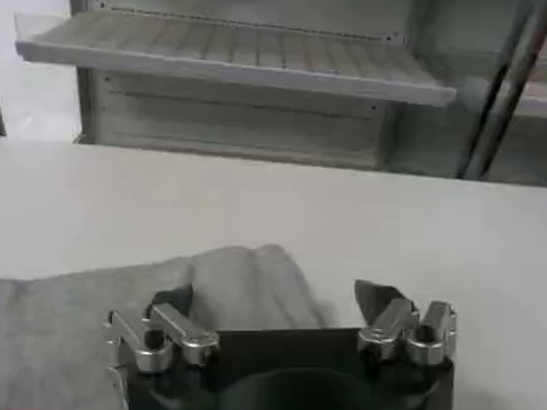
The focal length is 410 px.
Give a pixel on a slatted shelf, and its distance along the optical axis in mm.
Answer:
(238,55), 887 mm

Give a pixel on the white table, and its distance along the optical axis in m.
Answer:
(512, 257), 0.288 m

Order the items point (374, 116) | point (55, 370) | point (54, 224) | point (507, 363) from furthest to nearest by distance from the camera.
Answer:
1. point (374, 116)
2. point (54, 224)
3. point (507, 363)
4. point (55, 370)

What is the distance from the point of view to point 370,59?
98.7 centimetres

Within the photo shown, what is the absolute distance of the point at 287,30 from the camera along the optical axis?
1.114m

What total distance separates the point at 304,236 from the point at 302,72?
25.04 inches

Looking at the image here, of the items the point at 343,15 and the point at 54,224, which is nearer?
the point at 54,224

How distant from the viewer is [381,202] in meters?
0.329

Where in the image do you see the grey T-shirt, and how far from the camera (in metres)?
[74,330], 0.193 metres

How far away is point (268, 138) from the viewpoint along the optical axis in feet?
4.213

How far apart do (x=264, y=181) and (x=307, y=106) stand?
0.939 m

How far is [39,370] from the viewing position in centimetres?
17.4

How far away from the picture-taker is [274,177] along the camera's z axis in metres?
0.342

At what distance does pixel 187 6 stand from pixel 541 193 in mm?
1037

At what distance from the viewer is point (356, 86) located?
858mm

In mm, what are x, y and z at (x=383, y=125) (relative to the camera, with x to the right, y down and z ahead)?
(331, -240, 1253)

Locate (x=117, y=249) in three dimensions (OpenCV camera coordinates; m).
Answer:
(-0.093, 0.027, 0.244)

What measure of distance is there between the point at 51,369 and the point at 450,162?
887 millimetres

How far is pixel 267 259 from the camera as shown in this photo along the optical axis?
0.829 ft

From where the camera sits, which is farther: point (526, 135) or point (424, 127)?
point (526, 135)
